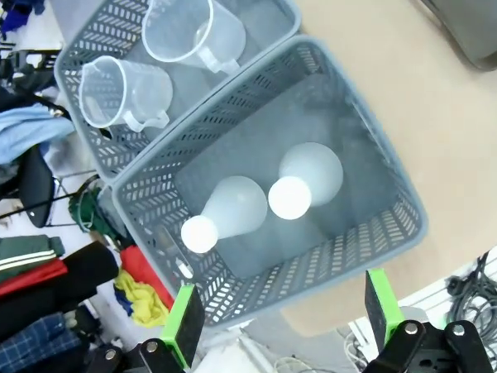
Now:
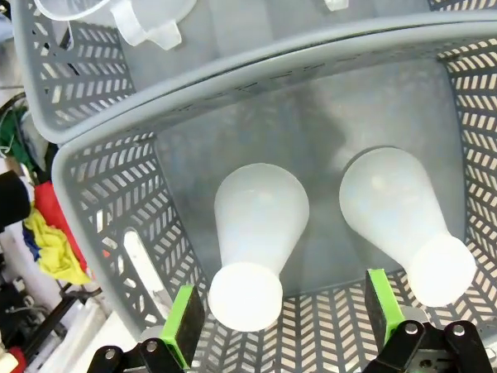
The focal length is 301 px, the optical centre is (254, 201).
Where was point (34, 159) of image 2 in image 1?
[115, 229]
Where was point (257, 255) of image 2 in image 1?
[205, 214]
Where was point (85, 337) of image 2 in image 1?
out of view
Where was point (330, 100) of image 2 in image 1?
[259, 126]
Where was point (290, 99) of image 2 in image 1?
[237, 134]
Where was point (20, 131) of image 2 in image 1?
[98, 207]
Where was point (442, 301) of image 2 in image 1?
[299, 214]
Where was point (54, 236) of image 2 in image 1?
[143, 290]
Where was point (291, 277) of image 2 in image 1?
[276, 249]
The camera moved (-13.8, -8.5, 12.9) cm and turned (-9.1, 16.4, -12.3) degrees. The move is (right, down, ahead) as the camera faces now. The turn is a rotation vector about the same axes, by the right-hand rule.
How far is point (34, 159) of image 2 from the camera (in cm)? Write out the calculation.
Match in image 1: (115, 229)
Lens distortion: too large to triangulate
Estimated depth ≈ 111.7 cm
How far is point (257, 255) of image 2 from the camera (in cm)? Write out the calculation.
Match in image 1: (205, 214)
Lens distortion: small
Corrected for the turn = (205, 214) rotated by (9.1, -16.4, 12.3) degrees = (113, 143)
Parallax in x = 113 - 257 = -144 px
Pixels from centre = 113 - 254 = -141 px
Depth = (focal length × move right - pixels from centre × move ahead) / parallax = (301 × (-13.8) - (-141) × 12.9) / (-144) = (-4153.8 - (-1818.9)) / (-144) = -2334.9 / (-144) = 16.2 cm
